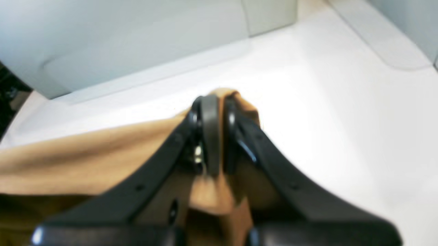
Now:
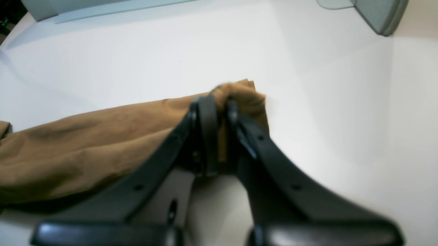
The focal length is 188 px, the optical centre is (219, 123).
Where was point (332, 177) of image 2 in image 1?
out of view
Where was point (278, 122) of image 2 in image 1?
out of view
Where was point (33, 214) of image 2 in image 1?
out of view
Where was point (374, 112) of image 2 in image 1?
out of view
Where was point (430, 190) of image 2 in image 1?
out of view
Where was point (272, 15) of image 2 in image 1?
[312, 88]
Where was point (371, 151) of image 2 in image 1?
out of view
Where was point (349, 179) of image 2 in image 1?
out of view
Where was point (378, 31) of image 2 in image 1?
out of view
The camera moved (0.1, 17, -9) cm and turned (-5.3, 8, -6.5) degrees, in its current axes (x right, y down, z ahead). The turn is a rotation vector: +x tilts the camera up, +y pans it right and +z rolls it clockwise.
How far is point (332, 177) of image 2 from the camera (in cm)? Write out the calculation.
Same point in image 1: out of view, so can't triangulate
Depth ~ 21.3 cm
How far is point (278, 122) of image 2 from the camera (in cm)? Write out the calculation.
Same point in image 1: out of view, so can't triangulate
Depth ~ 26.3 cm
